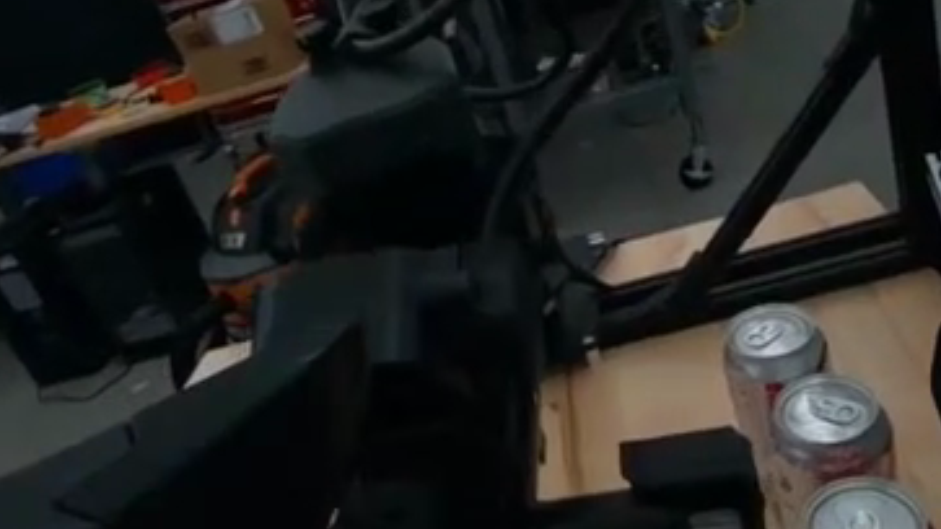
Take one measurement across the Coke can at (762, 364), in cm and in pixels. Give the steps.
Real size ≈ 7.3 cm
Opposite edges: (734, 409), (799, 309)
Size in pixels = √((799 − 734)² + (409 − 309)²) = 119 px
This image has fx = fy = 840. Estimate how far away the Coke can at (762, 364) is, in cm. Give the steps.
Distance = focal length × real size / size in pixels = 840 × 7.3 / 119 = 51.5 cm
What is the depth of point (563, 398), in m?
0.711
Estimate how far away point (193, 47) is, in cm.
252.0
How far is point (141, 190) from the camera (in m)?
2.742
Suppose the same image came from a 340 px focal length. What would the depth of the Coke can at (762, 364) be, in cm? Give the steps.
Distance = focal length × real size / size in pixels = 340 × 7.3 / 119 = 20.9 cm
